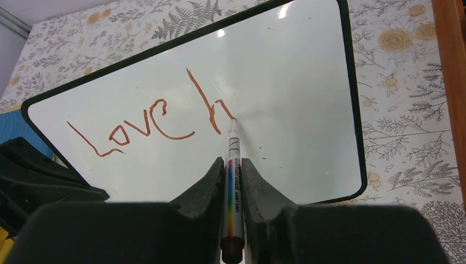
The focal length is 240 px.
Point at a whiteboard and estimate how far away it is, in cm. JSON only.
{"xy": [266, 63], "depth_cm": 18.6}
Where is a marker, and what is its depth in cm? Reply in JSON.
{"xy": [232, 241], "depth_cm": 9.1}
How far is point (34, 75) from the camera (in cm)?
58.1
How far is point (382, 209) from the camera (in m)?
0.034
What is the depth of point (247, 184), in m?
0.101
